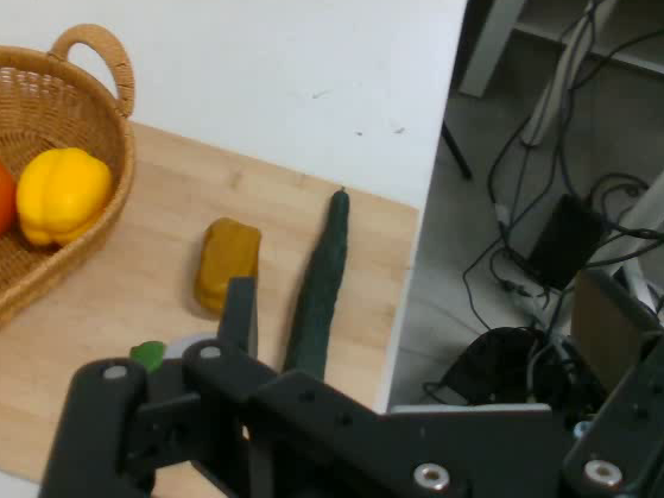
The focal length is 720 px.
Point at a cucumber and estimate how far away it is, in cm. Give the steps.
Pixel: (312, 319)
Opposite edges: (304, 278), (340, 285)
Size in the image = √((340 - 304)² + (285 - 278)²) = 37 px
Physical size ≈ 3.3 cm
Distance from the camera = focal length · physical size / size in the image = 720 · 3.3 / 37 = 64.2 cm
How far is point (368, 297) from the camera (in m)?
0.66
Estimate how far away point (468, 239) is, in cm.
152.6
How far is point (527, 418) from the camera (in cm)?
11.6
